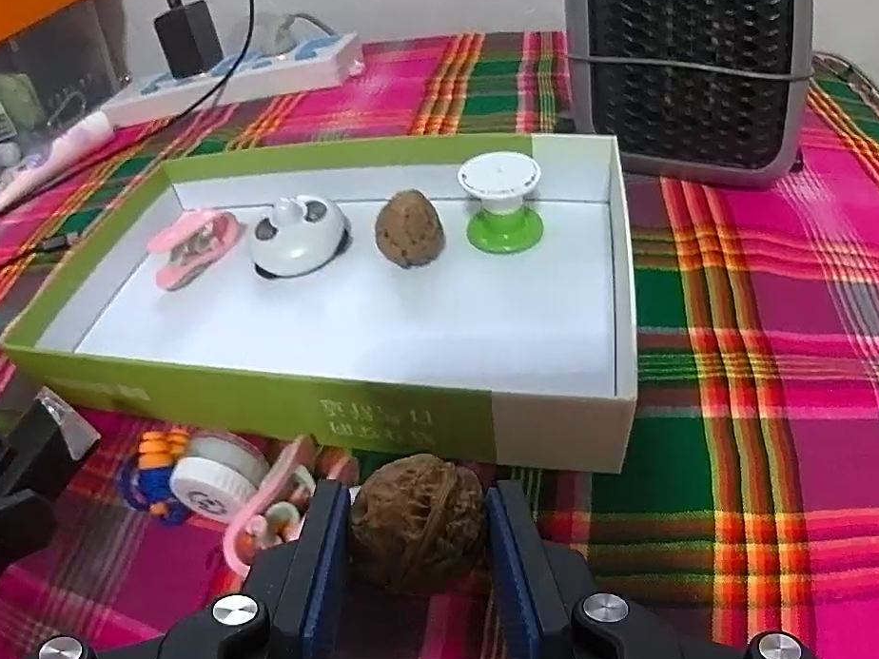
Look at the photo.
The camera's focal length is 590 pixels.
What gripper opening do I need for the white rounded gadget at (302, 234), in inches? 1.8 in
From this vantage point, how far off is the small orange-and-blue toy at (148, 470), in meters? 0.170 m
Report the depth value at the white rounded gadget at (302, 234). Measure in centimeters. 24.7 cm
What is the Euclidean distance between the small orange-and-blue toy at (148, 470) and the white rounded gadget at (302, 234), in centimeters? 12.2 cm
